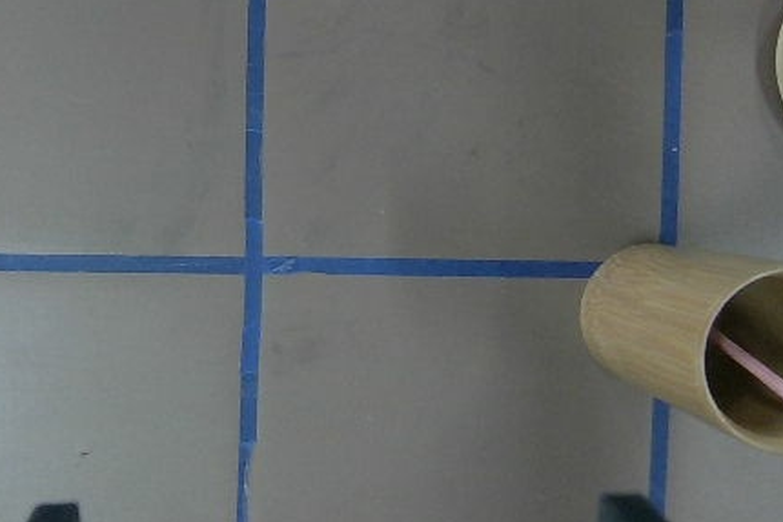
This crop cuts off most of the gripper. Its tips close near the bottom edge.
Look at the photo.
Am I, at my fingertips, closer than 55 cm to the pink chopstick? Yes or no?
yes

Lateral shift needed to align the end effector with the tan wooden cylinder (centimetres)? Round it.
17 right

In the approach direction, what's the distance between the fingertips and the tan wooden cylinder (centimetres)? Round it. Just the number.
24

